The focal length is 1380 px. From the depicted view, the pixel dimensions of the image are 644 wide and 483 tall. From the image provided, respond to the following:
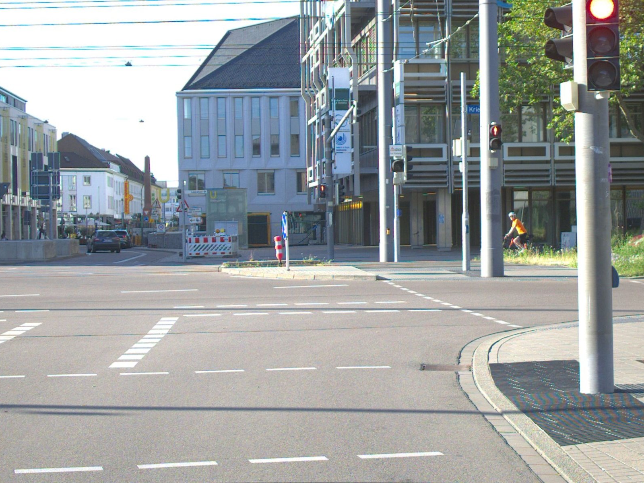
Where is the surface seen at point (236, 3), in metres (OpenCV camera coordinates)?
(-2.12, -5.88, 34.23)

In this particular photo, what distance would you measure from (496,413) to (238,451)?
8.38 ft

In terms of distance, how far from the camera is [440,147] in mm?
66676

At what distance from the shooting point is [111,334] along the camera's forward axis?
58.4 ft

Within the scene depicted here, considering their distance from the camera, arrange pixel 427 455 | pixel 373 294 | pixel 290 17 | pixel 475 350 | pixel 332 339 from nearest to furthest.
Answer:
pixel 427 455 → pixel 475 350 → pixel 332 339 → pixel 373 294 → pixel 290 17

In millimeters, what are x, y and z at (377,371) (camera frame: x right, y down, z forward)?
(539, 1256, 13391)

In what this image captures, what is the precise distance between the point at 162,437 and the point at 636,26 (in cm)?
5107

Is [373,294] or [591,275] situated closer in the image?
[373,294]

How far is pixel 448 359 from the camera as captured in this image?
47.3ft

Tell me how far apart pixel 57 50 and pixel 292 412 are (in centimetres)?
2464

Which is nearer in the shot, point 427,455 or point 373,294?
point 427,455

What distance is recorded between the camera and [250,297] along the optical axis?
24.6 m

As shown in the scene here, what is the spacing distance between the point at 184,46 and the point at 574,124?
31592mm

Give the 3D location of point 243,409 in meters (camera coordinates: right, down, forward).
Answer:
(-0.61, 1.31, 10.82)

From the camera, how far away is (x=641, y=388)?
11.8 metres

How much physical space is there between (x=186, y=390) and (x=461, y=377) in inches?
107

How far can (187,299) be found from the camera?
945 inches

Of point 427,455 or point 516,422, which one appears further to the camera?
point 516,422

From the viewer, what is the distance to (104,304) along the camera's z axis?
75.9 feet

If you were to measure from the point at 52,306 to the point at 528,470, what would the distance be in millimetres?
15758

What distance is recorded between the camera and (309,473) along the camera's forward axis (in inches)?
324

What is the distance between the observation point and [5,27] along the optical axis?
3645 centimetres

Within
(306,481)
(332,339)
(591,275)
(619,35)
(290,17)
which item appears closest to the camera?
(306,481)
